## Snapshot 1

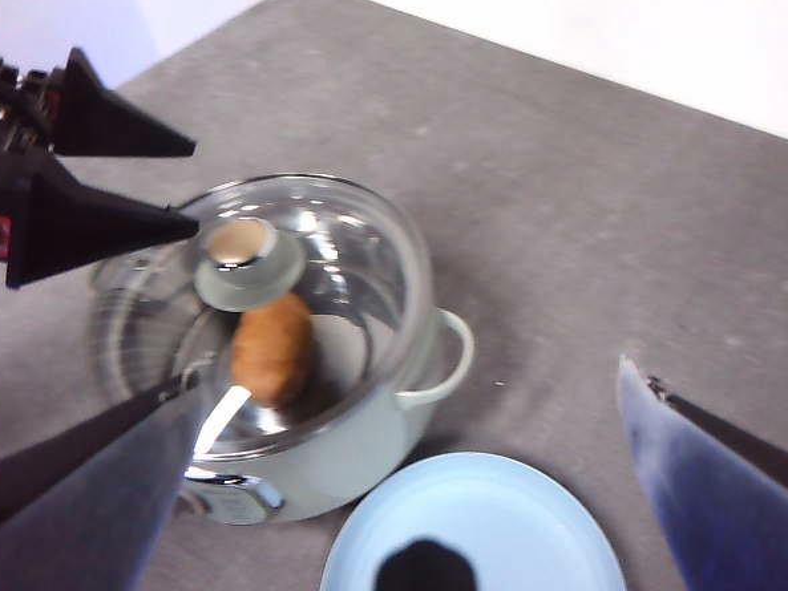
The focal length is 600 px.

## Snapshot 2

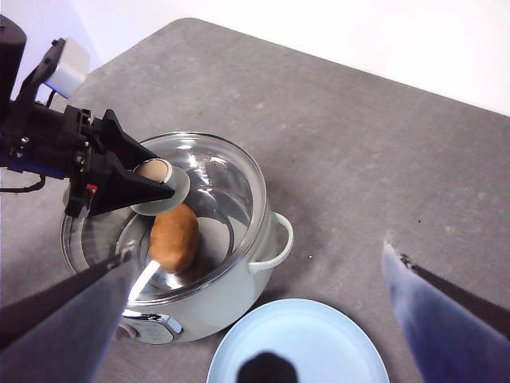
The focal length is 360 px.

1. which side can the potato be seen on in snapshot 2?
left
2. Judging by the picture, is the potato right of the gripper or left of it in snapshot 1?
left
